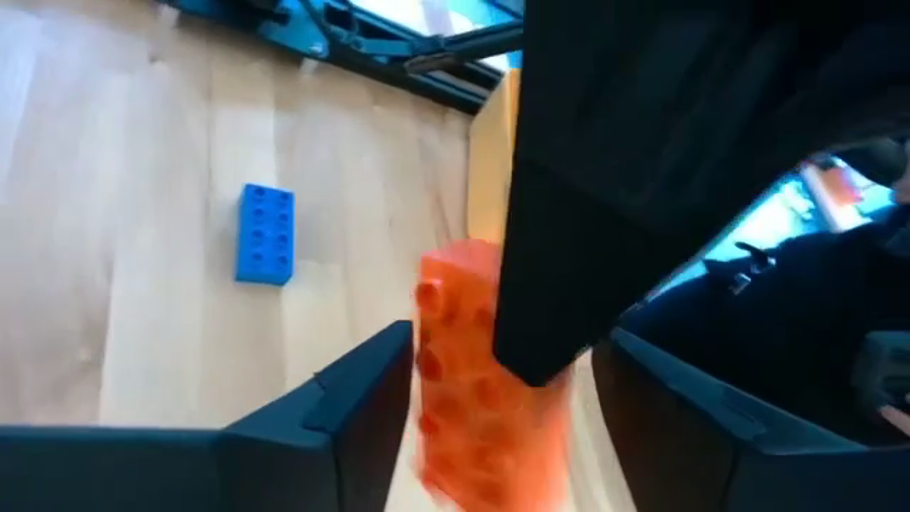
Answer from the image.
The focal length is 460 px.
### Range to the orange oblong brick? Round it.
Depth: 0.10 metres.

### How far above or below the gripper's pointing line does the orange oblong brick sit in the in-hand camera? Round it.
Approximately 0.02 metres down.

